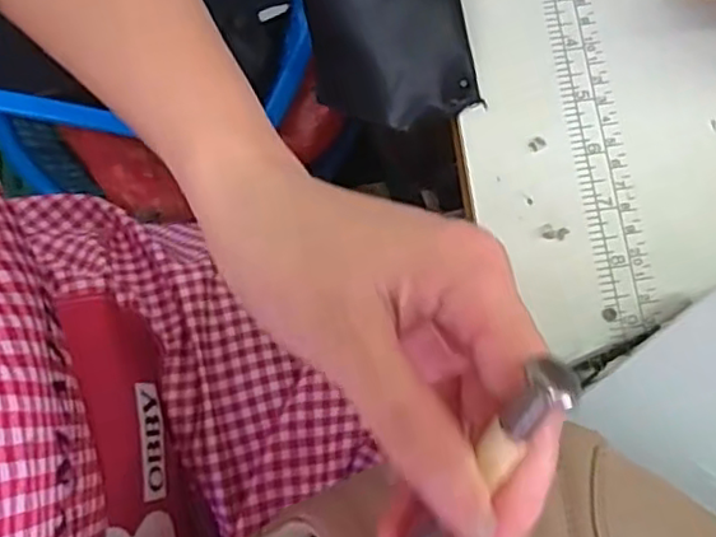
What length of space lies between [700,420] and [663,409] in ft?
0.044

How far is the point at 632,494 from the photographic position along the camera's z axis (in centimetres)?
25.4

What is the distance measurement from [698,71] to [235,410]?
29.9 centimetres

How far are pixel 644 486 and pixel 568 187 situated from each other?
12.5cm

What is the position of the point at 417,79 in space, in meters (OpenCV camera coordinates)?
(0.027, -0.084, 0.325)

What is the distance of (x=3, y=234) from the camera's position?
0.283 m

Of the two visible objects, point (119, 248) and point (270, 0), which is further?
point (270, 0)

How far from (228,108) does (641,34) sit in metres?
0.201

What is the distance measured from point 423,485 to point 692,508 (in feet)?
0.401

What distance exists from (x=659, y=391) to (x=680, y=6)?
17.9cm

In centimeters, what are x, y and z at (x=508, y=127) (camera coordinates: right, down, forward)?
(6.7, -6.3, 32.5)

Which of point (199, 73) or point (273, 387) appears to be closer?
point (199, 73)

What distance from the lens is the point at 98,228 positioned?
48.9 cm

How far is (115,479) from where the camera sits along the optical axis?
0.384 m

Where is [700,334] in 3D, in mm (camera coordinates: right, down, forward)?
(128, 24, 276)

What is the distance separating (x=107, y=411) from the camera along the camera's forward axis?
1.288ft

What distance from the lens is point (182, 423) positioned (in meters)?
0.439

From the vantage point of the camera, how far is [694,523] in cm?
25.1

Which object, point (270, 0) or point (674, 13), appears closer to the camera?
point (674, 13)

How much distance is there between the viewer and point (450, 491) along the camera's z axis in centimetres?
18.0

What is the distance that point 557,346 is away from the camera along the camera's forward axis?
31.1 cm

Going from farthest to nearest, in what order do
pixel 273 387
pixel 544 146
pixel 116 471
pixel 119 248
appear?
pixel 119 248, pixel 273 387, pixel 116 471, pixel 544 146

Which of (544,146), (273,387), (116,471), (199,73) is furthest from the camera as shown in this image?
(273,387)
